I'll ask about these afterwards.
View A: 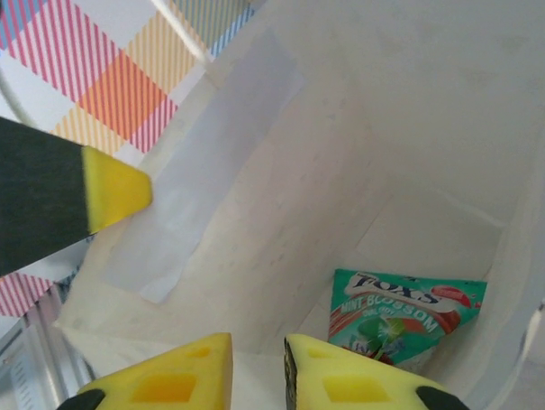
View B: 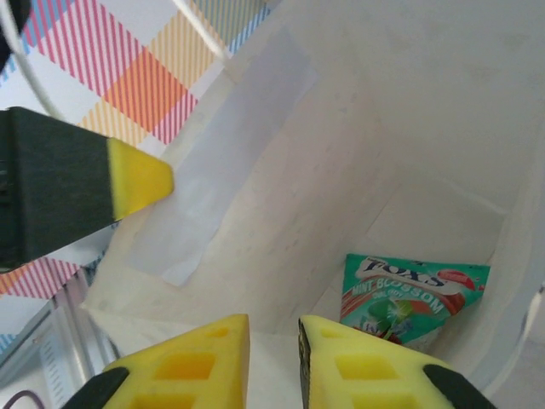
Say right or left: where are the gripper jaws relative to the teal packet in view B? left
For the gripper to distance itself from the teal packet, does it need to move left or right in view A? left
